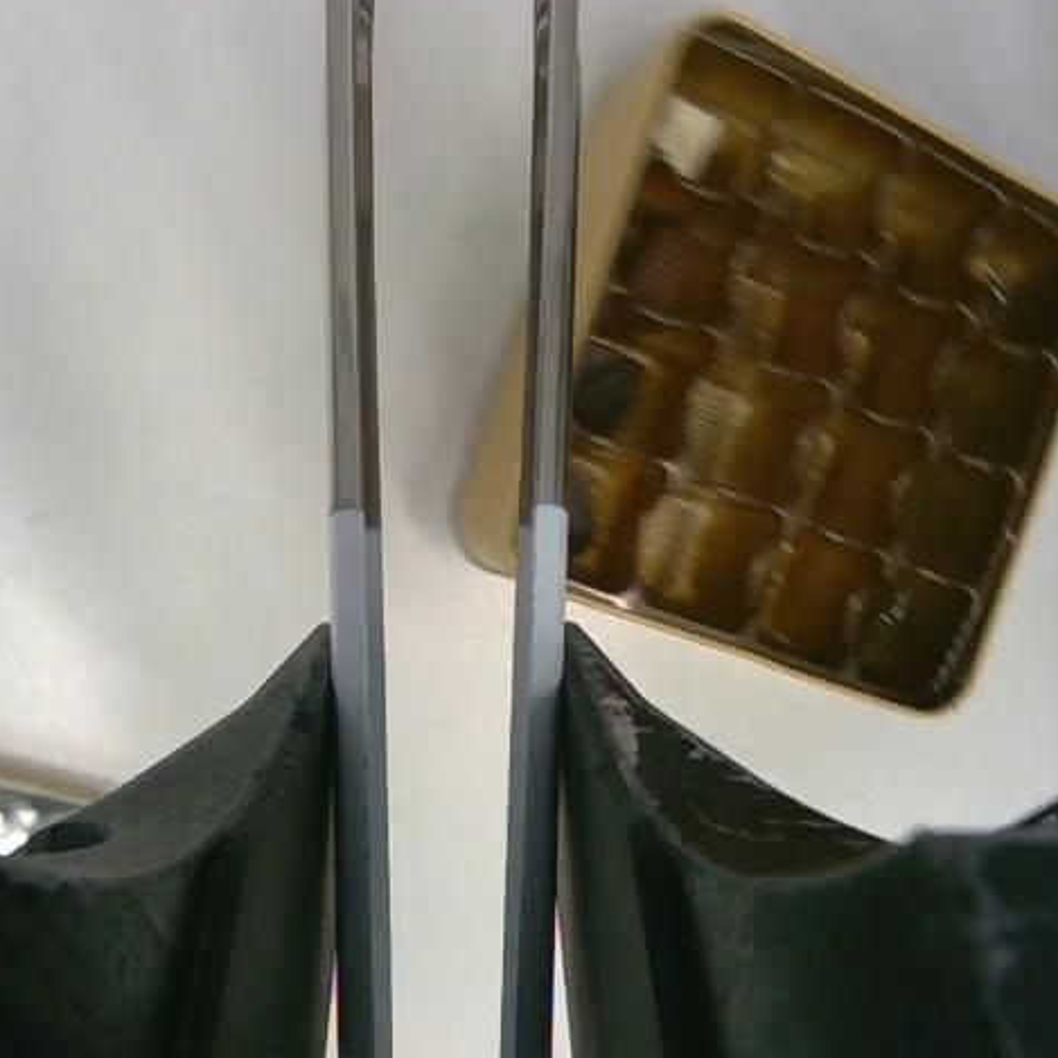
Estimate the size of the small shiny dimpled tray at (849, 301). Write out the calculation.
Physical size ≈ 17.9 cm
Opposite edges: (731, 646), (903, 116)
Size in the image = √((903 − 731)² + (646 − 116)²) = 557 px
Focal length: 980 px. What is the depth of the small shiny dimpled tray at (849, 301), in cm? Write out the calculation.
Depth = focal length × physical size / size in the image = 980 × 17.9 / 557 = 31.5 cm
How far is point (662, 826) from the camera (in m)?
0.074
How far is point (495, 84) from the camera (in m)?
0.325
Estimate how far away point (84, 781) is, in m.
0.310
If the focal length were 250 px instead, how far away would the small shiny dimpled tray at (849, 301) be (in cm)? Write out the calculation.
Depth = focal length × physical size / size in the image = 250 × 17.9 / 557 = 8.0 cm
